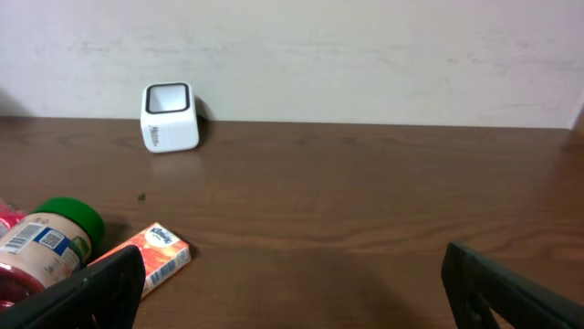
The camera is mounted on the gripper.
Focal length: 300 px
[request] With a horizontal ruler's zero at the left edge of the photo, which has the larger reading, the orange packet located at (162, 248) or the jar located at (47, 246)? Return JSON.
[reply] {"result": "the orange packet"}
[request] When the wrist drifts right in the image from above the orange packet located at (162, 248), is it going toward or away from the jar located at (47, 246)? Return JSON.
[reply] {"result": "away from"}
